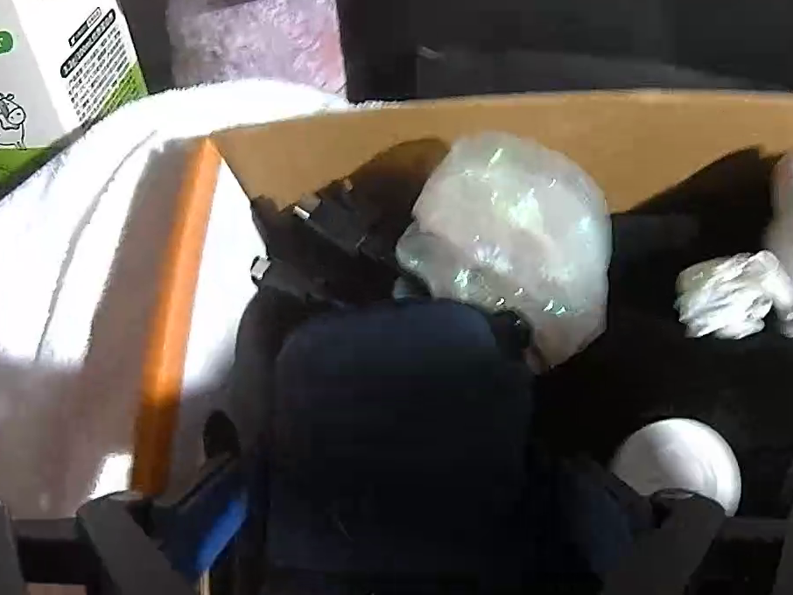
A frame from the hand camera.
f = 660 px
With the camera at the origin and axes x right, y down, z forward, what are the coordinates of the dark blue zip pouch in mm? [-1, 32, 148]
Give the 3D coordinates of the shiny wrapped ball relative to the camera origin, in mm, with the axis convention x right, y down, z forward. [27, -15, 161]
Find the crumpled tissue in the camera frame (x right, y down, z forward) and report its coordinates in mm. [98, -4, 176]
